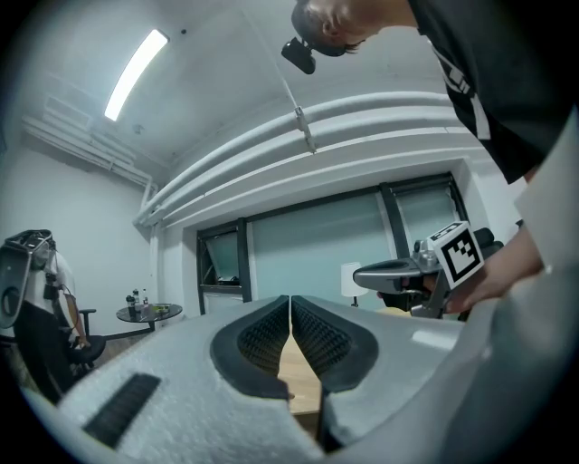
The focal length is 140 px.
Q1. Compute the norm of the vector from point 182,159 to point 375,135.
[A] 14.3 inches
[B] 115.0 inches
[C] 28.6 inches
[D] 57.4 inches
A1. [B] 115.0 inches

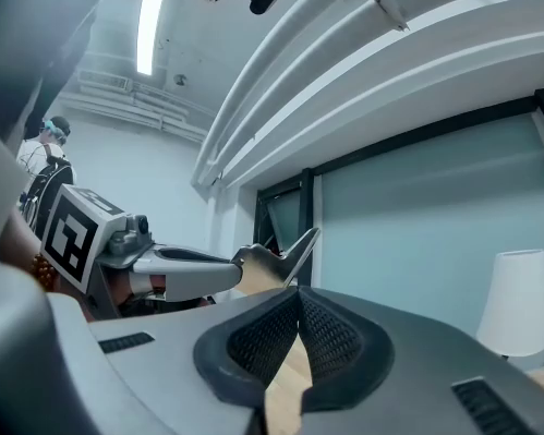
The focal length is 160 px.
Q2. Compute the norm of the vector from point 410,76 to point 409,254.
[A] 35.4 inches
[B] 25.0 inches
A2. [A] 35.4 inches

